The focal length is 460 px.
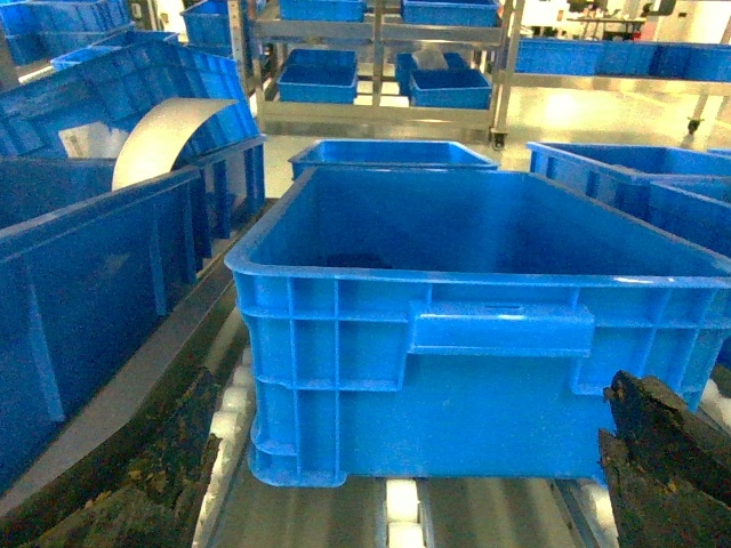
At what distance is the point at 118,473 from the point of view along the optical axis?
6.9 cm

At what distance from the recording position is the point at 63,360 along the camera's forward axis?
359 millimetres

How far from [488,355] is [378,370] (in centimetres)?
6.8

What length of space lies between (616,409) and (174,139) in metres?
0.589

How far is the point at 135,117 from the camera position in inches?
24.88

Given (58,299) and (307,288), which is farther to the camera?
(58,299)

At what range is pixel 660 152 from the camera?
1.061m

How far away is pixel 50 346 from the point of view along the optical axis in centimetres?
33.6

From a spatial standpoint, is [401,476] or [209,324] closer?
[401,476]

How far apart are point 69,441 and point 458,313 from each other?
0.964 ft

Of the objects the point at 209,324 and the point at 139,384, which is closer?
the point at 139,384

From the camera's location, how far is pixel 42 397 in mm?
342

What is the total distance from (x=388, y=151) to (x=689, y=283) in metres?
0.858

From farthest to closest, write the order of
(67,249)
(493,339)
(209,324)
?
(209,324) > (67,249) > (493,339)

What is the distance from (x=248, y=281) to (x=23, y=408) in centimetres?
20.6

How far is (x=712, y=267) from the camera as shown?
0.990ft

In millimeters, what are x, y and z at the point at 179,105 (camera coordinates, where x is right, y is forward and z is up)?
(-258, 606, 237)

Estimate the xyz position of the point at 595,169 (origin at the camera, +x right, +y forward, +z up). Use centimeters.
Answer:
(34.9, 73.3, 18.5)

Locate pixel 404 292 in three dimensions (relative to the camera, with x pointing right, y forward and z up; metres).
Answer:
(0.016, 0.261, -0.004)

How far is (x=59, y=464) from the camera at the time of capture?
0.312 meters

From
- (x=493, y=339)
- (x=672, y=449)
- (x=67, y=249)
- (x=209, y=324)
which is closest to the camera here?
(x=672, y=449)

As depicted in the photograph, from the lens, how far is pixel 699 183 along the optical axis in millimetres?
622

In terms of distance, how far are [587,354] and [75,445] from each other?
0.348 metres
